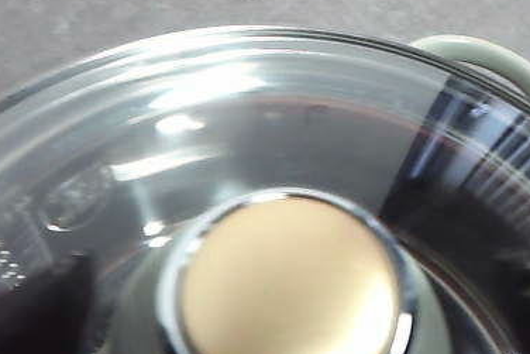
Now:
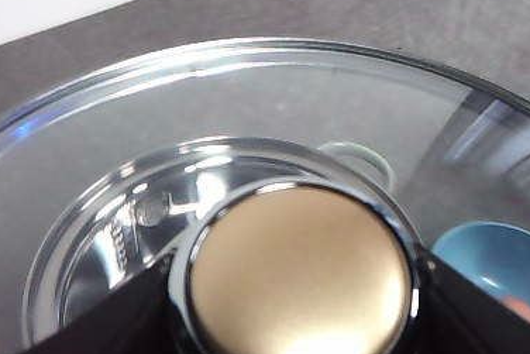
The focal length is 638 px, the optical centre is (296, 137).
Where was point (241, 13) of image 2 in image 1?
out of view
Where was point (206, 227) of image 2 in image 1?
moved
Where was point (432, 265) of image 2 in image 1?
on the gripper
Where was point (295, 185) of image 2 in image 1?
moved
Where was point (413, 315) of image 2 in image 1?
on the gripper
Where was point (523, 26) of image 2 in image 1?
out of view
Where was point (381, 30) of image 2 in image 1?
out of view
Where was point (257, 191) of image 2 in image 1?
moved
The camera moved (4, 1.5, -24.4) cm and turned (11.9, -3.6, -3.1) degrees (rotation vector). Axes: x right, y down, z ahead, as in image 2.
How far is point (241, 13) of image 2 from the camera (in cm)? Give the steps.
In image 1: out of view, so can't triangulate
Depth by eye ~ 85.7 cm
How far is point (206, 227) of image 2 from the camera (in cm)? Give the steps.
In image 1: it moved, so can't triangulate
Depth by eye ~ 11.0 cm
